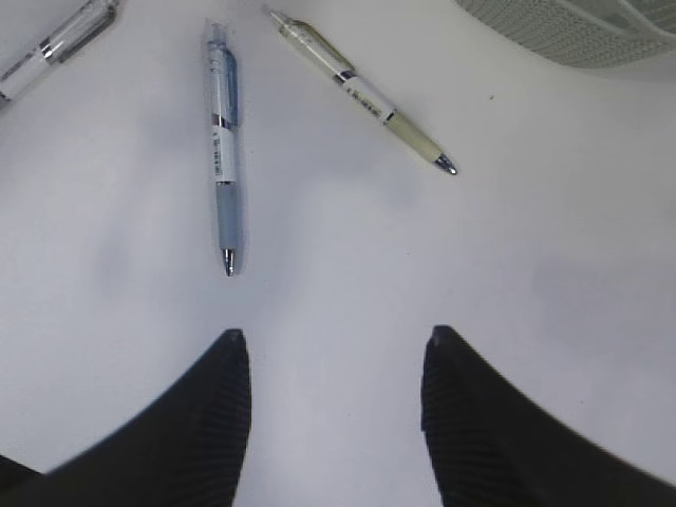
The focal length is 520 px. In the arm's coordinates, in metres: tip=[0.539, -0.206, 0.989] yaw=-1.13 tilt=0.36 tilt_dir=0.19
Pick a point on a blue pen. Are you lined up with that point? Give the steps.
Blue pen: at (222, 60)
Going straight down, the gripper lands at: (297, 251)
Error right in the picture ~ -0.044 m
Error up in the picture ~ 0.113 m
Picture right, in the arm's axes = (cos(yaw), sin(yaw)) = (cos(-1.13), sin(-1.13)) = (0.427, -0.904)
Picture up, in the arm's axes = (-sin(yaw), cos(yaw)) = (0.904, 0.427)
Move = error right * picture right + error up * picture up = -0.044 * (0.427, -0.904) + 0.113 * (0.904, 0.427) = (0.083, 0.088) m
New position = tip + move = (0.539, -0.206) + (0.083, 0.088) = (0.622, -0.118) m
Length of the move = sqrt(0.083**2 + 0.088**2) = 0.121 m
Lined up (within 0.02 m)? 0.121 >= 0.02, so no
